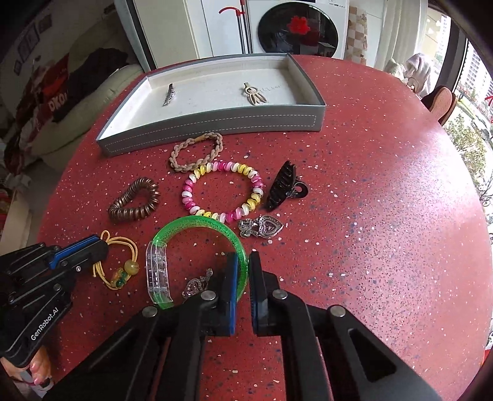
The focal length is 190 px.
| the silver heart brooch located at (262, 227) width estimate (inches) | 0.7 |
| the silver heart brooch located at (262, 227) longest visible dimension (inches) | 1.3 |
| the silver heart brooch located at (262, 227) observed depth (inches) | 5.6 |
